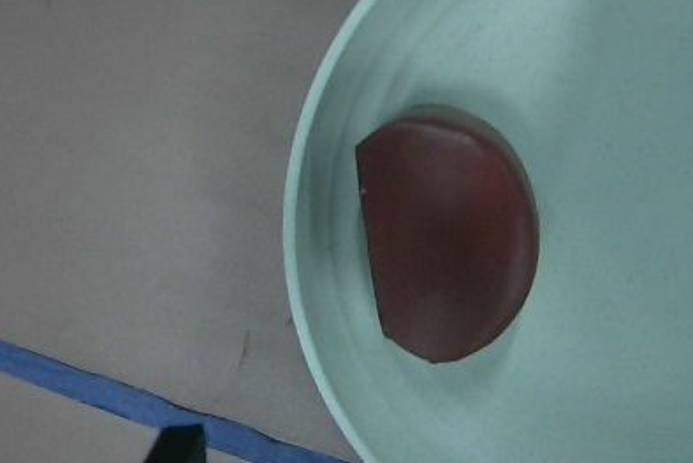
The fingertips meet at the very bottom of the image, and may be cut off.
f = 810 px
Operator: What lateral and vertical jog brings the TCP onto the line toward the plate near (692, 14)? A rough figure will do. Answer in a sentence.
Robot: The alignment correction needed for the plate in the end effector's frame is 7 cm to the right and 9 cm up.
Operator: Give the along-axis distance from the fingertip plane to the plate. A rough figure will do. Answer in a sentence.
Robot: The plate lies ahead of the gripper tips, along the gripper axis, by 6 cm.
